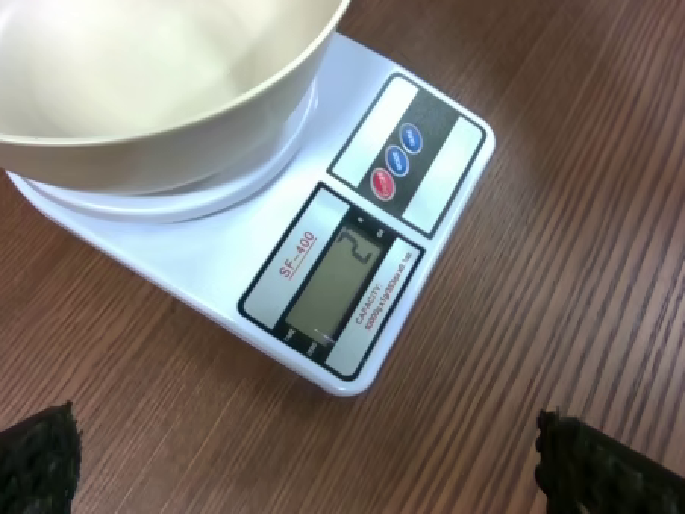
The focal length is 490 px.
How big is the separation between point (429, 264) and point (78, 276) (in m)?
0.15

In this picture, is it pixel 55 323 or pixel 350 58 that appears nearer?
pixel 55 323

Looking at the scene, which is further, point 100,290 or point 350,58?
point 350,58

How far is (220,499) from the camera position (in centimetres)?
19.0

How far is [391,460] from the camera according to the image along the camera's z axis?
205 millimetres

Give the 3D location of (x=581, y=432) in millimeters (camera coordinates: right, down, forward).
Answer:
(42, 31, 88)

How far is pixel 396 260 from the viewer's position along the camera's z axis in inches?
8.49

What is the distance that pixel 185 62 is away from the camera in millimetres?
209

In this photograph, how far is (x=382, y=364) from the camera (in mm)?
217

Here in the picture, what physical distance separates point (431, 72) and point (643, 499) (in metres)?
0.25

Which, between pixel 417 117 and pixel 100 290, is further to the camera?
pixel 417 117

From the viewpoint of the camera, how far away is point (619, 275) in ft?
0.82

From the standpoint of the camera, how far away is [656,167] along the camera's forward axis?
0.28m

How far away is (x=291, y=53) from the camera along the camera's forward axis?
20.7 centimetres

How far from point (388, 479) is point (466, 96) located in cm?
19.9

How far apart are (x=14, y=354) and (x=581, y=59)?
0.33 metres

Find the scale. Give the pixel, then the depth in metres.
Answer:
(355, 278), 0.209 metres

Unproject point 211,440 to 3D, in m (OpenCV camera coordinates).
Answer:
(-0.054, 0.075, 0.197)
